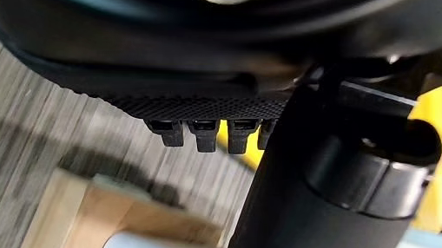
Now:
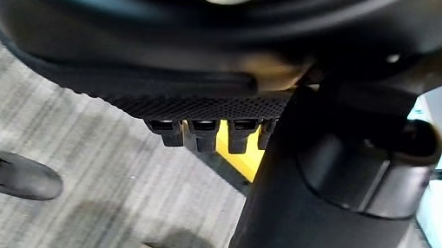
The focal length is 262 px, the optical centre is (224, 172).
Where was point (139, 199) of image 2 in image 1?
[41, 119]
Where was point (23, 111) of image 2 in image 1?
out of view
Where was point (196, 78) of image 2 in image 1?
on the gripper
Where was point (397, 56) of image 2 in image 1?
on the gripper
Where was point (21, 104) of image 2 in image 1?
out of view
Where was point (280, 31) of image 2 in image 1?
on the gripper
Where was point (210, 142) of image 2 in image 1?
on the gripper
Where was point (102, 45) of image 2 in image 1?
on the gripper
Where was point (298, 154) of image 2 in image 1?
on the gripper
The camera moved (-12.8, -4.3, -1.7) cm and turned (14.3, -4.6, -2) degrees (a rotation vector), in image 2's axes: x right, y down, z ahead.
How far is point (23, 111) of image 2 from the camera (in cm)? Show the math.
Match in image 1: out of view, so can't triangulate
Depth ≈ 46.0 cm
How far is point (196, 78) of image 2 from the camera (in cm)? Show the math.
Match in image 1: it moves with the camera, so can't triangulate
Depth ≈ 5.8 cm
